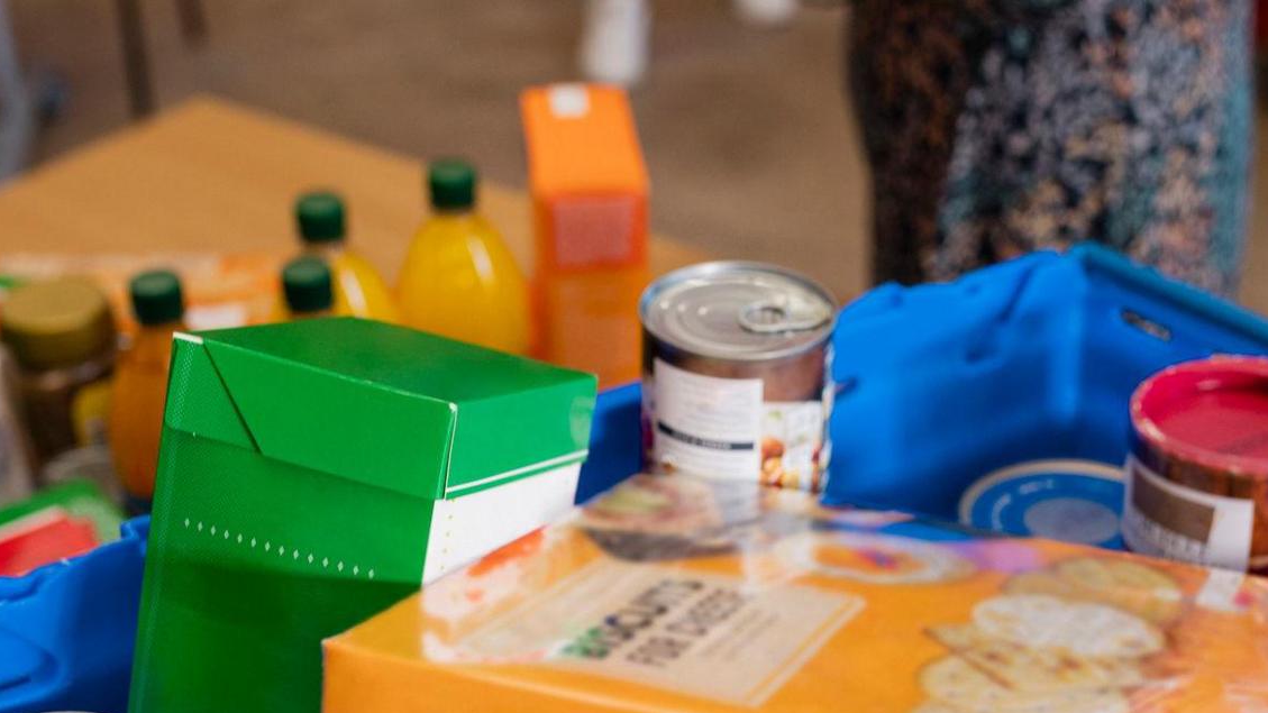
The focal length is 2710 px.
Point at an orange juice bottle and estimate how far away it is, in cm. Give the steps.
Position in the image: (144, 383)
Opposite edges: (131, 510), (160, 270)
Size in pixels = √((160 - 131)² + (510 - 270)²) = 242 px
Actual size ≈ 10.6 cm
Depth = focal length · actual size / size in pixels = 2710 · 10.6 / 242 = 118.7 cm
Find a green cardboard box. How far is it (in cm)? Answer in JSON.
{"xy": [322, 521], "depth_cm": 79.9}
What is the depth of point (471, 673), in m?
0.735
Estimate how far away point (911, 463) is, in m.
1.058
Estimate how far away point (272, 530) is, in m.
0.803
